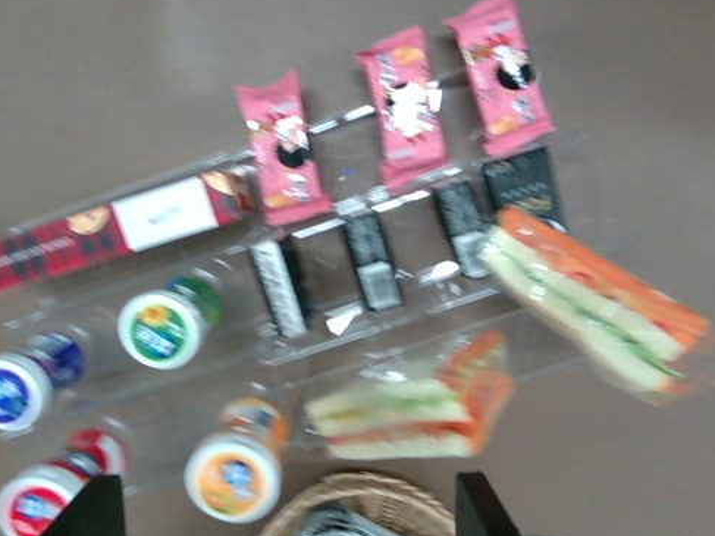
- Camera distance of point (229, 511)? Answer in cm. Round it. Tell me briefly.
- Point (229, 511) is at a depth of 35 centimetres.
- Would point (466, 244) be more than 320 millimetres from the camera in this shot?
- Yes.
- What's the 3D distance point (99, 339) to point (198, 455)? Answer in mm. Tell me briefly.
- The distance separating point (99, 339) and point (198, 455) is roughly 269 millimetres.
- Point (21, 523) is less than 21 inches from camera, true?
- Yes.
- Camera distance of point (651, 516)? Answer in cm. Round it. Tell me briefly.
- In this image, the depth of point (651, 516) is roughly 60 centimetres.
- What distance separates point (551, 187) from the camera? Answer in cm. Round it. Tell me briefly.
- The z-distance from the camera to point (551, 187) is 43 centimetres.
